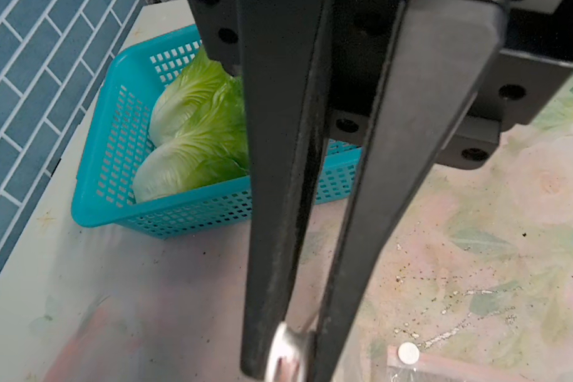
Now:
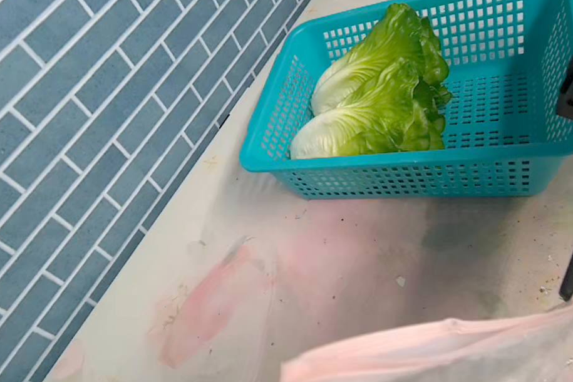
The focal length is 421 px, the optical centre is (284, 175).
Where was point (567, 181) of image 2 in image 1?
hidden
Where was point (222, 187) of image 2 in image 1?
[63, 245]
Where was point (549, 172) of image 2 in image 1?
hidden
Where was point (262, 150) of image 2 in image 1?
[99, 198]
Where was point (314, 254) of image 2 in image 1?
[180, 299]
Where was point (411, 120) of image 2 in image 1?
hidden
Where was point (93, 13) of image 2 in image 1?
out of view
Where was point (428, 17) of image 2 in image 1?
hidden
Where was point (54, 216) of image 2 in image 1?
out of view
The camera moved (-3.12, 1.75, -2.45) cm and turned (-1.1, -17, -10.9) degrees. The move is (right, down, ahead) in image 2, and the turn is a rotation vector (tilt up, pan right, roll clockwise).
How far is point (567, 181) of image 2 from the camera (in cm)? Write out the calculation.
Match in image 1: hidden, so can't triangulate
Estimated depth ≈ 42.8 cm
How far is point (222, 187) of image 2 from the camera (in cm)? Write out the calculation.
Match in image 1: (63, 245)
Lens distortion: small, but non-square pixels can throw off triangulation
Estimated depth ≈ 64.0 cm
